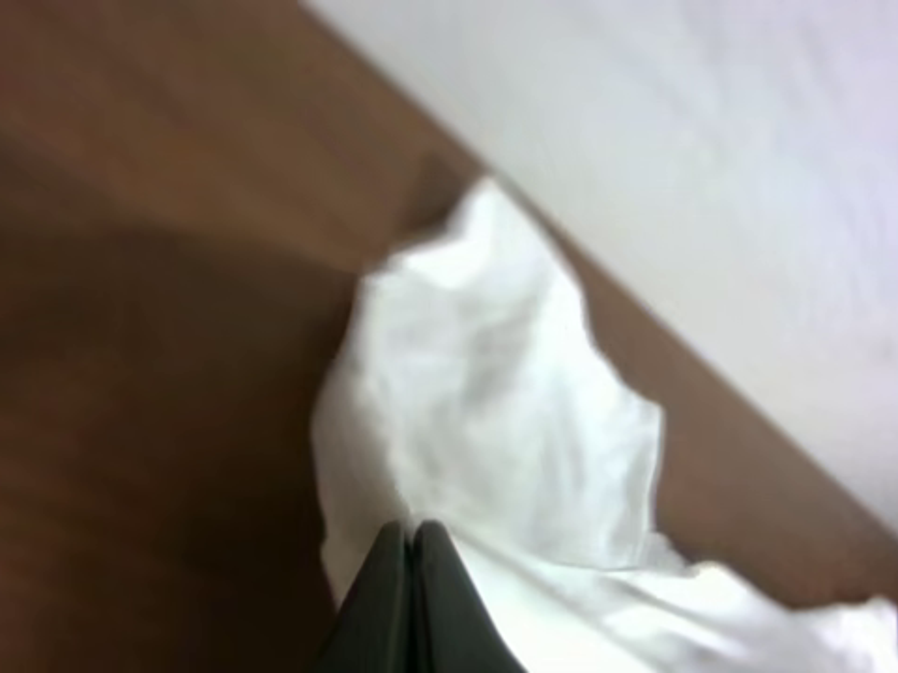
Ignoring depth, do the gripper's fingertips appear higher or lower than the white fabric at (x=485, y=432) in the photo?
In the photo, the gripper's fingertips appear lower than the white fabric at (x=485, y=432).
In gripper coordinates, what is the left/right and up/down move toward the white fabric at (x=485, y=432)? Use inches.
It's 1.0 inches to the right and 2.6 inches down in the gripper's frame.
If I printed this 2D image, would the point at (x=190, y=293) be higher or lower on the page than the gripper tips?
The point at (x=190, y=293) is higher in the 2D image.
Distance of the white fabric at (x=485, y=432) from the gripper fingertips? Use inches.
I estimate 5.8 inches.
